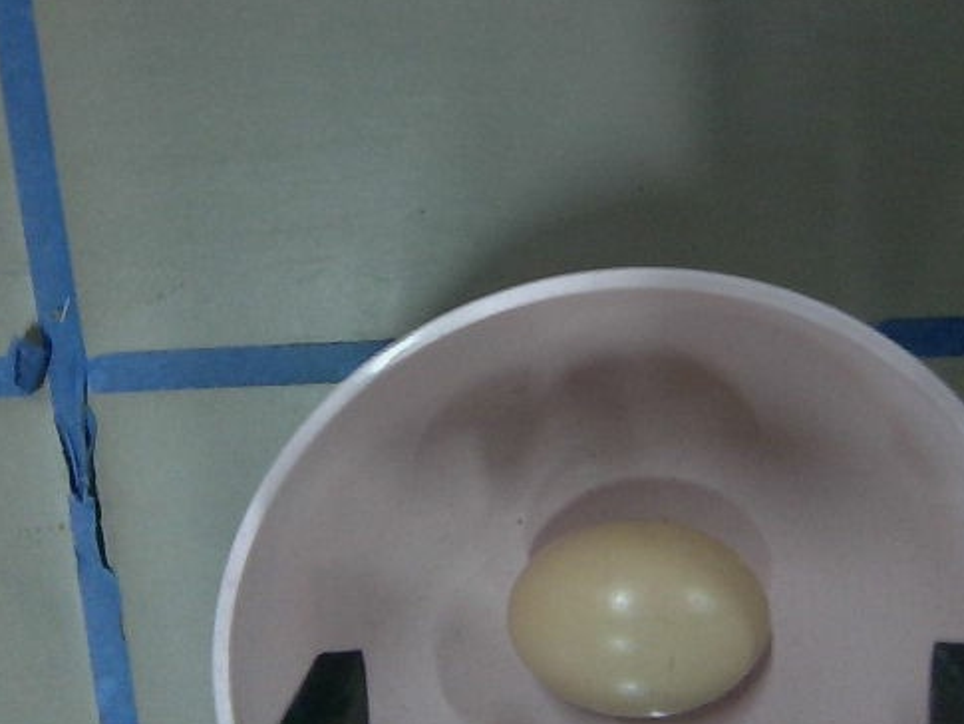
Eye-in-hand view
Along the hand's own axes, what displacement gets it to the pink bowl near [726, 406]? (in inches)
right by 0.9 in, then up by 1.4 in, then forward by 2.3 in
